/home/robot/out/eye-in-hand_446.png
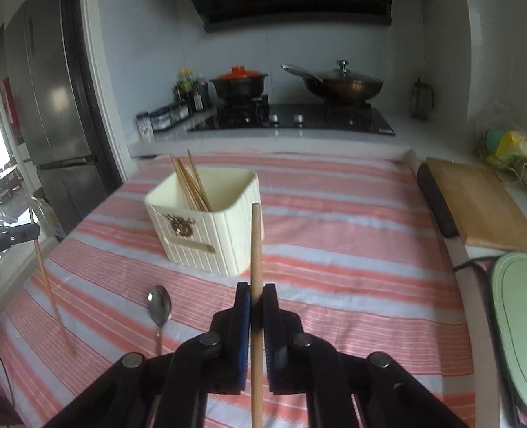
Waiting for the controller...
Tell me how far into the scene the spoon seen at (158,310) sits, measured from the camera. 32.6 cm
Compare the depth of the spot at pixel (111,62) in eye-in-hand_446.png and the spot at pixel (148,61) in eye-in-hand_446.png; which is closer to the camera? The spot at pixel (111,62) in eye-in-hand_446.png
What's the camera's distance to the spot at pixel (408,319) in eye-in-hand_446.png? 28.1 cm
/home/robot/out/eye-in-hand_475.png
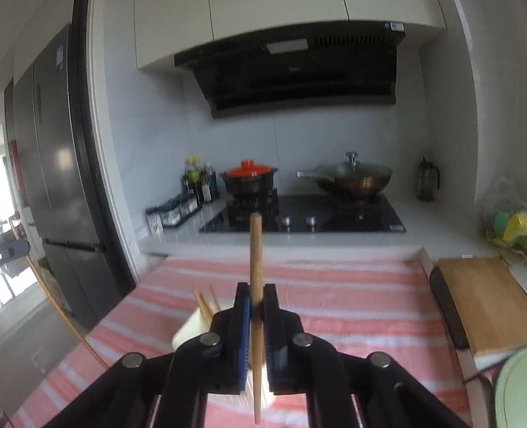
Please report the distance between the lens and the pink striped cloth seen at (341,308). 53.4 cm
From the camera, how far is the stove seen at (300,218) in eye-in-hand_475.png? 93.3 cm
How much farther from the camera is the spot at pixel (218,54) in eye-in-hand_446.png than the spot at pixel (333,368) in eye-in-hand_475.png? 105.5 cm
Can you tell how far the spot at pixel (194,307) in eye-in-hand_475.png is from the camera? 59.9 cm
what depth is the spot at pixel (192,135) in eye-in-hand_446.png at 84.6 cm
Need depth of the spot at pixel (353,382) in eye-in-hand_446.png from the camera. 6.0 cm
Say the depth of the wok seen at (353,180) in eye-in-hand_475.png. 80.5 cm
